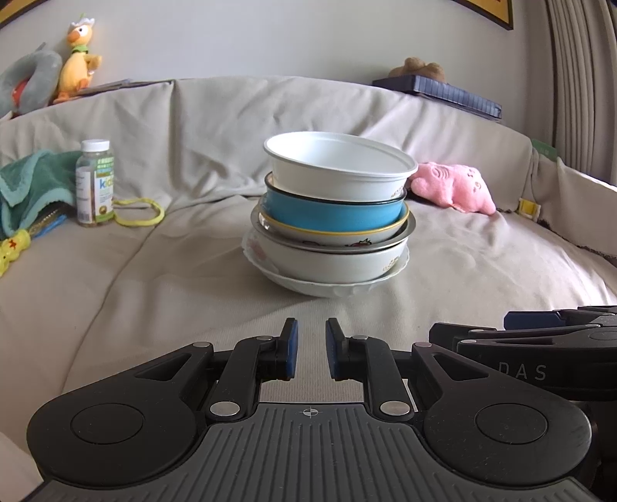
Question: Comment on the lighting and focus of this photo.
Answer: The scene is evenly lit with soft light and is mostly in clear focus.

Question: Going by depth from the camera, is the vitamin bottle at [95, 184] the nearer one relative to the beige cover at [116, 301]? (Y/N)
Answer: N.

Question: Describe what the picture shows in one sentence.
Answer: A black robotic gripper faces a stack of bowls on a beige fabric-covered surface, with a bottle, a green towel and several toy-like items around it.

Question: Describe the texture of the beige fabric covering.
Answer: Smooth with soft wrinkles and seams

